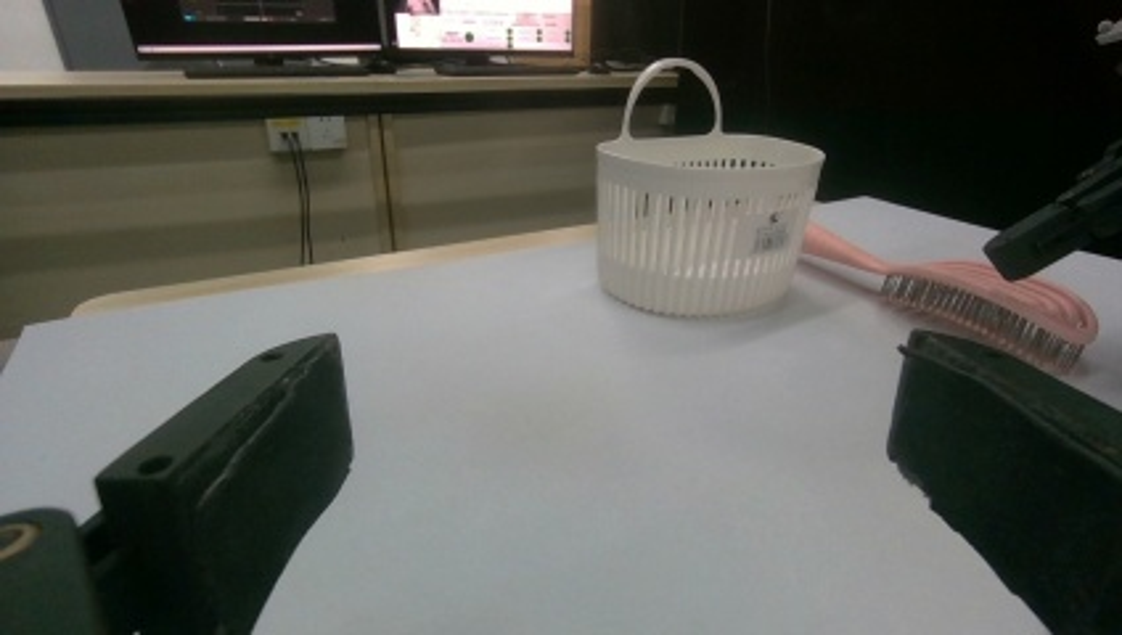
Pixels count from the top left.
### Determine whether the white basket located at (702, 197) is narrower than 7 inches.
yep

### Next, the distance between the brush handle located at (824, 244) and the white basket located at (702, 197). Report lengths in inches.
about 6.5 inches

